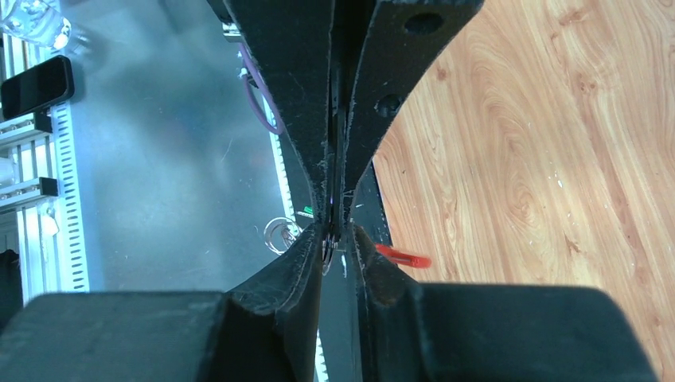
Operator: which of the point at (333,345) and the point at (143,232) does the camera see from farther away
Robot: point at (143,232)
Operator: Distance of the point at (87,154) from the lens in inches? Roughly is fine.
Robot: 22
Operator: camera to the point at (299,325) distance pls
Measure in inches. Roughly is fine.
Robot: 3
Operator: What's the length of the vector from the point at (333,111) to the point at (611,294) in inches? Roughly is fine.
Robot: 17
Operator: Find the distance between the point at (333,111) and the camera. Measure in inches. Roughly is fine.
Robot: 4
Operator: Determine whether the point at (611,294) is positioned at a distance of less than 33 inches from the camera.
Robot: yes
Operator: Let me know the depth of the point at (649,334). Measure in inches. Roughly is fine.
Robot: 15
Operator: How far is the point at (143,232) to the point at (649,334) in inches? Roughly is fine.
Robot: 26
